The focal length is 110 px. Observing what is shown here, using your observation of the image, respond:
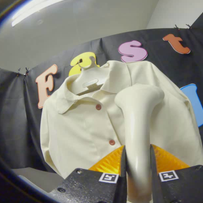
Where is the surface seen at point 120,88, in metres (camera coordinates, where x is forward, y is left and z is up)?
(0.263, -0.047, 0.036)

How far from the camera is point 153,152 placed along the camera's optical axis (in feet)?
0.332

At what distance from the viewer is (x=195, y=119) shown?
19.1 cm

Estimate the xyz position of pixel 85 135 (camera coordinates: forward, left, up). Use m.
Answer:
(0.250, 0.043, -0.091)

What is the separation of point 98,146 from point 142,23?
2602 mm

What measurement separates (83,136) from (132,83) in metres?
0.198

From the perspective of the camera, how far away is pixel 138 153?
107 millimetres

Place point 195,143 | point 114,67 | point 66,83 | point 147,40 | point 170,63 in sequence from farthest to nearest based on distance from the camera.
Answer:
point 147,40 → point 170,63 → point 66,83 → point 114,67 → point 195,143

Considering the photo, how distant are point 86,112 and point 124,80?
133 millimetres

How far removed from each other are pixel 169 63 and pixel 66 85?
64.1cm

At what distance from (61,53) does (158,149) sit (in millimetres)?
1043

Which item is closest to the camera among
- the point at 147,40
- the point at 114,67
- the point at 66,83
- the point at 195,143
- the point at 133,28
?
the point at 195,143

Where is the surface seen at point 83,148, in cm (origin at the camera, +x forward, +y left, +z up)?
(24.2, 5.3, -12.8)

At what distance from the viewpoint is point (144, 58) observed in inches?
24.45

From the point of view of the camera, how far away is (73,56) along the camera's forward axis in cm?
79.5

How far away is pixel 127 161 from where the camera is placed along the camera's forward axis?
0.355 ft

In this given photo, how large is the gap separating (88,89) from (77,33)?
6.670ft

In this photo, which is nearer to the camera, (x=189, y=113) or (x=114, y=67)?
(x=189, y=113)

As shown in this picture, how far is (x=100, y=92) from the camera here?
0.876ft

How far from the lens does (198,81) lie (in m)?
0.474

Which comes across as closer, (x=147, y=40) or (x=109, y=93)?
(x=109, y=93)

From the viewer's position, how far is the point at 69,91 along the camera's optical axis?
0.966ft

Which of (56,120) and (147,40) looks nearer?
(56,120)
